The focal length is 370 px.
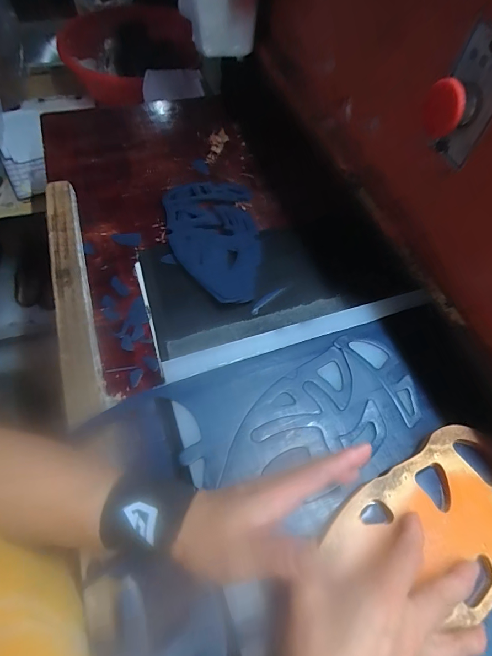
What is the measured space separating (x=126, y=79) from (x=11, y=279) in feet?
2.327

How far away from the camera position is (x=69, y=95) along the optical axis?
100.8 centimetres

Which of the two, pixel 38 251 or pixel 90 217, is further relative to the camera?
pixel 38 251

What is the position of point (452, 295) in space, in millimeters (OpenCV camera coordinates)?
(188, -30, 339)

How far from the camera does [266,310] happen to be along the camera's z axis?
0.457m

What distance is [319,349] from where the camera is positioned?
38.7 centimetres

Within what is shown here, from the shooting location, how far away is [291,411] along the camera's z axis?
0.349m

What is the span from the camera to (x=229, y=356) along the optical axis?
0.373 m

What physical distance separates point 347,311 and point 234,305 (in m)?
0.133

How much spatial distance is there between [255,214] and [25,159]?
647 mm

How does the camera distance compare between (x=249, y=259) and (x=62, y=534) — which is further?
(x=249, y=259)

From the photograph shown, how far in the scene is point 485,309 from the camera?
314mm

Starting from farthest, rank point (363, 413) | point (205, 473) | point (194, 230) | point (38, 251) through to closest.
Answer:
point (38, 251) → point (194, 230) → point (363, 413) → point (205, 473)

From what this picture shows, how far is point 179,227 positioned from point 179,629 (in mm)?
441

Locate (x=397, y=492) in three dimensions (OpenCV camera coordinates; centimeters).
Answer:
(12.0, 13.0, 29.4)

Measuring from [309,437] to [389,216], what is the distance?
244 millimetres

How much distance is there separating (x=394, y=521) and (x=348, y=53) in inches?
18.35

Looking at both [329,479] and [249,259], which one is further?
[249,259]

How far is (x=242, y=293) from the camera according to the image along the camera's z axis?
1.501ft

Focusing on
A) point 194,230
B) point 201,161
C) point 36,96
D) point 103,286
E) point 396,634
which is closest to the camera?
point 396,634

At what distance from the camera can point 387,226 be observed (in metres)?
0.396

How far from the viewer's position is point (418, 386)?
371 millimetres

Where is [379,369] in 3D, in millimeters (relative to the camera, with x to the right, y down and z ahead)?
(136, 42, 377)
